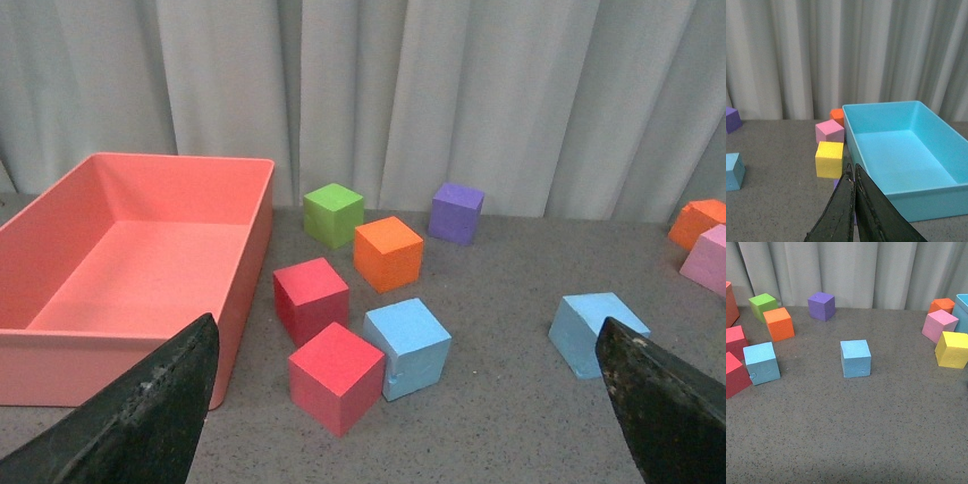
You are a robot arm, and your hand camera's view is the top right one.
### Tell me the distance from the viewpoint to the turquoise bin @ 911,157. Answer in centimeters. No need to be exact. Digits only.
55

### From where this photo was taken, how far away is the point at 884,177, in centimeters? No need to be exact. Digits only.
48

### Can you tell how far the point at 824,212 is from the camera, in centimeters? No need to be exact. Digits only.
7

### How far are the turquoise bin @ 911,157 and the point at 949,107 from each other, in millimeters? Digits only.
340

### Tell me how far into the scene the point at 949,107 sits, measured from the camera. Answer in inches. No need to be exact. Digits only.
31

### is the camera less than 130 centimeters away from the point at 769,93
yes

